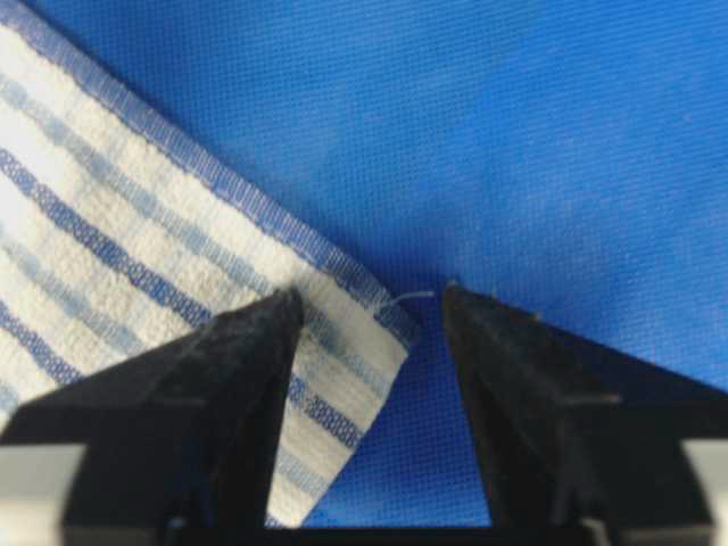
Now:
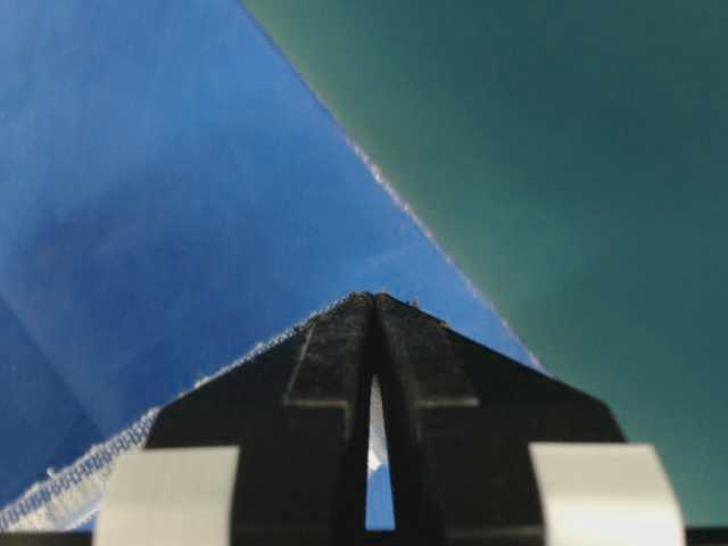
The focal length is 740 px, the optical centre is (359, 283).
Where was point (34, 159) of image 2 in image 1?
out of view
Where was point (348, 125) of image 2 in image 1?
out of view
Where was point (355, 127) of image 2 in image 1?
out of view
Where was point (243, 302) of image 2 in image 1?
out of view
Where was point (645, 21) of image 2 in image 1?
out of view
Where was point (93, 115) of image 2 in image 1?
out of view
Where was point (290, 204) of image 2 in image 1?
out of view
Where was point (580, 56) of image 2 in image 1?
out of view
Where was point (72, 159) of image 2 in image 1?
out of view
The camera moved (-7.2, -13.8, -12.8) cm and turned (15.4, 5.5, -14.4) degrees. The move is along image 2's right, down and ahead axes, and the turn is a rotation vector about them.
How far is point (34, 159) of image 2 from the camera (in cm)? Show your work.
In image 1: out of view, so can't triangulate
Depth ≈ 34.3 cm
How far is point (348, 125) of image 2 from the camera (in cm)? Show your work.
In image 1: out of view, so can't triangulate
Depth ≈ 36.2 cm
